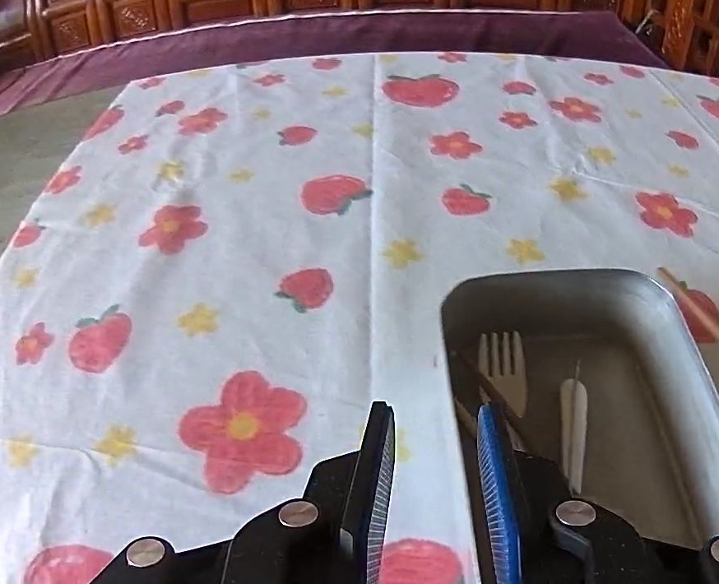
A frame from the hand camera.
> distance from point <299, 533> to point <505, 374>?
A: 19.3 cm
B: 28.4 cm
A
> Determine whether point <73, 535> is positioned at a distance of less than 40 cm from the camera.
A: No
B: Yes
B
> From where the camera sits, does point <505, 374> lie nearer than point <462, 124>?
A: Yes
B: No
A
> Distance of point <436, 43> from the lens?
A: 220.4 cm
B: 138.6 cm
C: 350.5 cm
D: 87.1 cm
D
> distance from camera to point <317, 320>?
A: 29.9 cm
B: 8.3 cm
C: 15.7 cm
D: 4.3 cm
A
